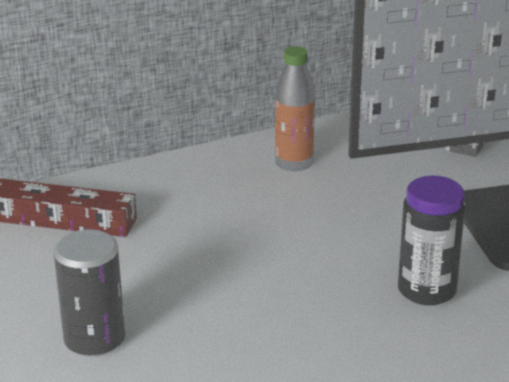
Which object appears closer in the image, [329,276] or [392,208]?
[329,276]

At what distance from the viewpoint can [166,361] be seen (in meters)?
1.27

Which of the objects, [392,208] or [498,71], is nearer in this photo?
[498,71]

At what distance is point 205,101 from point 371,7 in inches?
27.43

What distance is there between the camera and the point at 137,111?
6.204 ft

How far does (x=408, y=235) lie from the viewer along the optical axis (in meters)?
1.31

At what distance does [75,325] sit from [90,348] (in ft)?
0.11

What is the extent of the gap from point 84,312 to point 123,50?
679 millimetres

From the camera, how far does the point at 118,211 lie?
1445 millimetres

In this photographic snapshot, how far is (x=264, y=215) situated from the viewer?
1.50 meters

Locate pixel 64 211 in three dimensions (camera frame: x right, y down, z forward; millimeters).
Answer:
(-230, 24, 1462)

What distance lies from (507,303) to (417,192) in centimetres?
17.4

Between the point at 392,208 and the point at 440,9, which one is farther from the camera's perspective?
the point at 392,208

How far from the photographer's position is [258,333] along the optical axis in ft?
4.28

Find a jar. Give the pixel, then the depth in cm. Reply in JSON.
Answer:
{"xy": [431, 239], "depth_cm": 129.2}

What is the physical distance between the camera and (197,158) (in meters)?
1.62

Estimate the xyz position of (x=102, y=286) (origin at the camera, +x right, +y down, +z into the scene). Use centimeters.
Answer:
(-15.4, 9.6, 122.7)

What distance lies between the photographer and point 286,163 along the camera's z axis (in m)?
1.59
